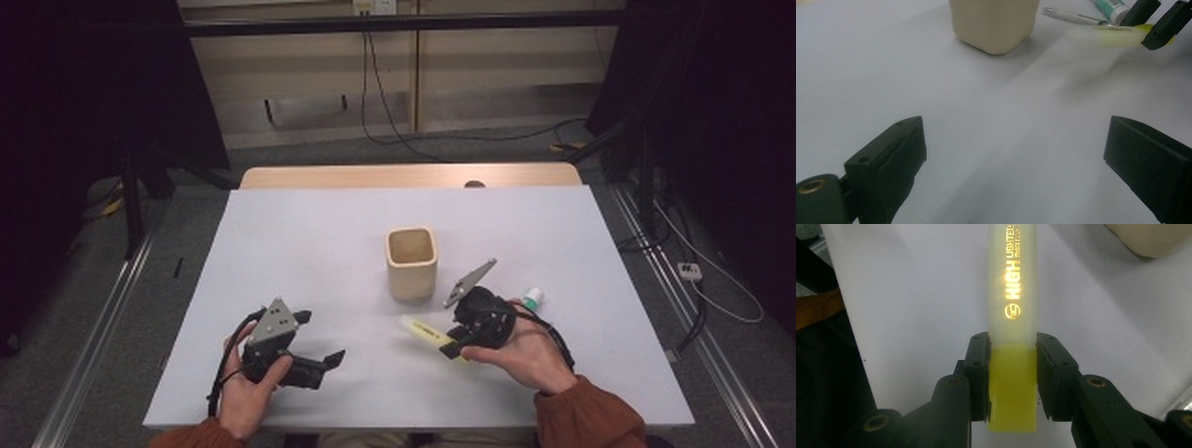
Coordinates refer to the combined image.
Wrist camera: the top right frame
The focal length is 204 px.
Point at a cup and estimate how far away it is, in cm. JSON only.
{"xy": [994, 23], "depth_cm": 19.7}
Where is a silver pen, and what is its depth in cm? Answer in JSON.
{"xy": [1070, 16], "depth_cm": 29.6}
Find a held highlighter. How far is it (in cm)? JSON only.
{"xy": [1113, 35], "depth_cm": 17.5}
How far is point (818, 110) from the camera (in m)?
0.176
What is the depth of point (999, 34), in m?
0.207
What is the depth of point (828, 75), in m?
0.204
